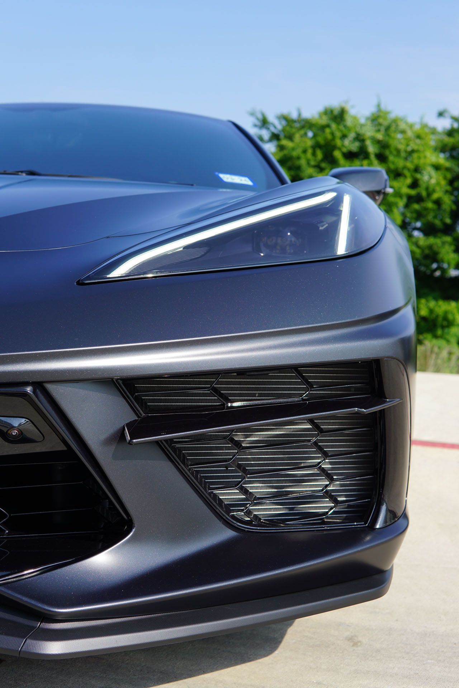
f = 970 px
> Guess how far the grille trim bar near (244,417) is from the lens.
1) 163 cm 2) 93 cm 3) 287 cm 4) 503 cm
1
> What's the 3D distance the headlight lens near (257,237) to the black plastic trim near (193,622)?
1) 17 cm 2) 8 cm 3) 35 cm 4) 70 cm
4
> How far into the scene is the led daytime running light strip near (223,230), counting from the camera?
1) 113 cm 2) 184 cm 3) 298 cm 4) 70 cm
2
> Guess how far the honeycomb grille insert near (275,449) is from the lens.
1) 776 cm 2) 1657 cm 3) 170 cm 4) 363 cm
3
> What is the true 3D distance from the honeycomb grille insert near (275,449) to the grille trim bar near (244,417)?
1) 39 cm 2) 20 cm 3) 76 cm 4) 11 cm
4
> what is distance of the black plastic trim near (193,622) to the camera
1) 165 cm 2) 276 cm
1
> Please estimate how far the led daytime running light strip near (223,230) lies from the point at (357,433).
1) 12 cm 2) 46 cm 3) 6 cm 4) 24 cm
2
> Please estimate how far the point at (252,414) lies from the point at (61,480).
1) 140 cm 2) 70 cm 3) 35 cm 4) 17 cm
3
